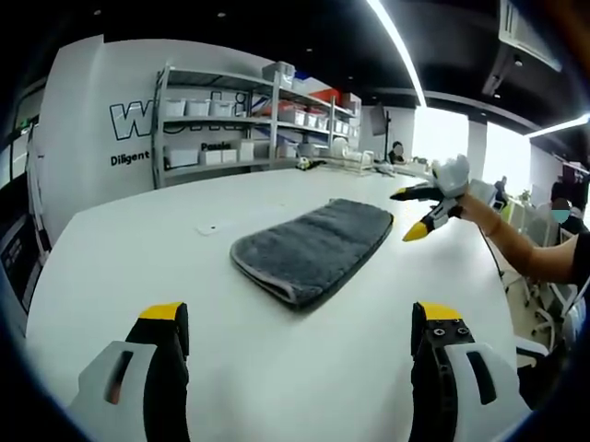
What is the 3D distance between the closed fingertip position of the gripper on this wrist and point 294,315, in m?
0.091

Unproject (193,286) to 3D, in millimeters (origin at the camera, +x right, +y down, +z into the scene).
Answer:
(-141, 88, 222)

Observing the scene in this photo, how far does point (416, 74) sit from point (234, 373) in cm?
429.9

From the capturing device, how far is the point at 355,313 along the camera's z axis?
200 millimetres

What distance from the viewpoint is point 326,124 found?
136.52 inches

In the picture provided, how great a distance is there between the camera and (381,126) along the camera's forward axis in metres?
1.956

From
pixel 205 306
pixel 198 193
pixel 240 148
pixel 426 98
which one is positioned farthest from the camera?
pixel 426 98

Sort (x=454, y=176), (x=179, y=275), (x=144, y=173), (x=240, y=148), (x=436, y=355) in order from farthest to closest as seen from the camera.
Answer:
1. (x=240, y=148)
2. (x=144, y=173)
3. (x=454, y=176)
4. (x=179, y=275)
5. (x=436, y=355)

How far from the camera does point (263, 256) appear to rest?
0.274 metres

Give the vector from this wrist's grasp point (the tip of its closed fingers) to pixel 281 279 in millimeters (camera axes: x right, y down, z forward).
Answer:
(-18, 20, 102)

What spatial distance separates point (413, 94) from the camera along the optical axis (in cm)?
384.9

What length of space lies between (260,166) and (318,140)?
175.7 cm

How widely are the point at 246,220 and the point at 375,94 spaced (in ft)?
19.869

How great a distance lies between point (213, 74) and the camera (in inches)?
61.95

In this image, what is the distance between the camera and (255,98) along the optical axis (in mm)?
2675

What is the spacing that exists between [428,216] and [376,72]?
183.58 inches

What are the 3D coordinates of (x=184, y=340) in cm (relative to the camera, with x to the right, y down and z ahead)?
(-6.6, 7.0, 8.4)

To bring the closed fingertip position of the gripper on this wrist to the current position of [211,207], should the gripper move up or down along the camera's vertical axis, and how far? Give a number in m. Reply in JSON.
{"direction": "up", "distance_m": 0.088}

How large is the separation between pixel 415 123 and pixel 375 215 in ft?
20.238

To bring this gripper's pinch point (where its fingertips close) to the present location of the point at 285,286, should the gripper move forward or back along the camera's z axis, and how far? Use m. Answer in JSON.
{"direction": "forward", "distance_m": 0.086}

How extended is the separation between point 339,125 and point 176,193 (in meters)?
3.840

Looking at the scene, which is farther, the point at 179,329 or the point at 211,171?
the point at 211,171

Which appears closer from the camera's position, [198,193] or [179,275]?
[179,275]

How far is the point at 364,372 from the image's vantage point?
0.420 feet

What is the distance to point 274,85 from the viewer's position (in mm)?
2166

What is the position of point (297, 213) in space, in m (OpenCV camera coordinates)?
(-0.005, -0.020, 0.511)
